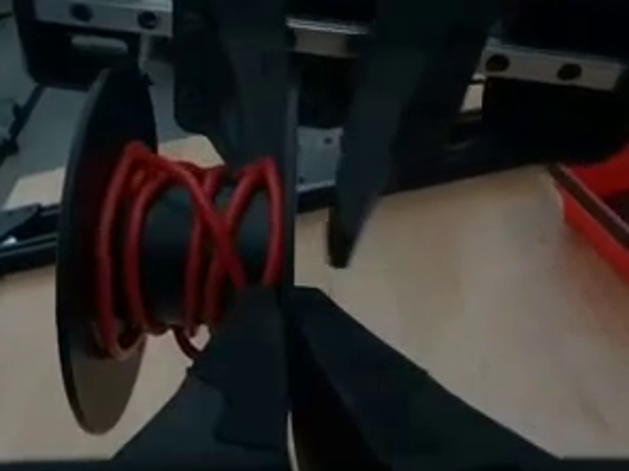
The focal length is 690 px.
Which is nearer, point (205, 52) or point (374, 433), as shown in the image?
point (374, 433)

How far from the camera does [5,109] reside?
3.053 meters

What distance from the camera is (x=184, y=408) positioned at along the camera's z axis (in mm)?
67

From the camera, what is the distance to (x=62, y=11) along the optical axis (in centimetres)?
19.4

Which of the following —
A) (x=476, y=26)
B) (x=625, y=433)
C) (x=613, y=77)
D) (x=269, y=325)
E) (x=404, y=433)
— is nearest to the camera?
(x=404, y=433)

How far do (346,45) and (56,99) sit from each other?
3225mm

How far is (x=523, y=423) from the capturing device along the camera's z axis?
38.3 centimetres

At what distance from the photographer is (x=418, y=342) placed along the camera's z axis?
0.442 meters

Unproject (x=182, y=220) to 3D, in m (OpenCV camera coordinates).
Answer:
(-0.025, -0.003, 0.125)

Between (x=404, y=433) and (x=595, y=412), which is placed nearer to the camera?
(x=404, y=433)

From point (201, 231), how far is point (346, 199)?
0.143ft

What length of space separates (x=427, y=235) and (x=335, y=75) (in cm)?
32.1

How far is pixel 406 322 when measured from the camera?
0.457 m

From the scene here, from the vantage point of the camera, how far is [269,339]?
0.085 metres

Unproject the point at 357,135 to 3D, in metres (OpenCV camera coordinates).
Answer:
(0.009, -0.023, 0.159)

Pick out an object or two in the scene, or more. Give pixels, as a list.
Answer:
- red cord (201,239)

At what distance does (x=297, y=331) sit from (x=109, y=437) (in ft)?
1.224

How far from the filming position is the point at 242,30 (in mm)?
176
